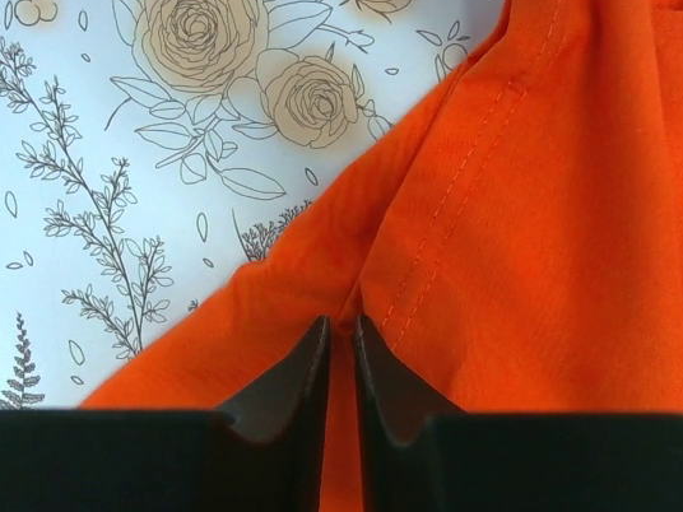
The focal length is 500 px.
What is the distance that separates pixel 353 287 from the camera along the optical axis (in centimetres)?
14.5

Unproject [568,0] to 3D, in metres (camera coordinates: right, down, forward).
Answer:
(0.058, -0.065, 0.126)

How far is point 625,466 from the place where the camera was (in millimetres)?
31

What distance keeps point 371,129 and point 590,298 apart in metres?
0.078

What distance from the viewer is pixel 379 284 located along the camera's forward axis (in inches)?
5.58

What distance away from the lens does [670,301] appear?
0.414 feet

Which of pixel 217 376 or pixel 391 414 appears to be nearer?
pixel 391 414

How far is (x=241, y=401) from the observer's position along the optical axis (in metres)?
0.084

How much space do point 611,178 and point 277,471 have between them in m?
0.118

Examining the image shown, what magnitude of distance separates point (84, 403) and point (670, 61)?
0.200m

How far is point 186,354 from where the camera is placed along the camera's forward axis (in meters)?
0.152

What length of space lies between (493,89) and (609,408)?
3.59 inches

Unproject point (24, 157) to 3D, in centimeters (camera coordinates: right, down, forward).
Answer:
(-10.0, -3.1, 15.7)

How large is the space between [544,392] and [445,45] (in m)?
0.104

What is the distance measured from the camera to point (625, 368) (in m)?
0.128

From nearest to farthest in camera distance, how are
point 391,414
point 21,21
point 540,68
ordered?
point 391,414
point 540,68
point 21,21

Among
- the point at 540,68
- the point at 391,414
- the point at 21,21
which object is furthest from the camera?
the point at 21,21

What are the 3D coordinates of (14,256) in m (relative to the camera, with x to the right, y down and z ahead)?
(-0.105, 0.000, 0.160)

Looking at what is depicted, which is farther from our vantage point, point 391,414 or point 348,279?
point 348,279

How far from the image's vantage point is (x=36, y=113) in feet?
0.512

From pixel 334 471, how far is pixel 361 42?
12.8 centimetres

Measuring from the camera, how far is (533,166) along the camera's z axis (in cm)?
13.7

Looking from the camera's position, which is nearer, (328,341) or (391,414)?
(391,414)
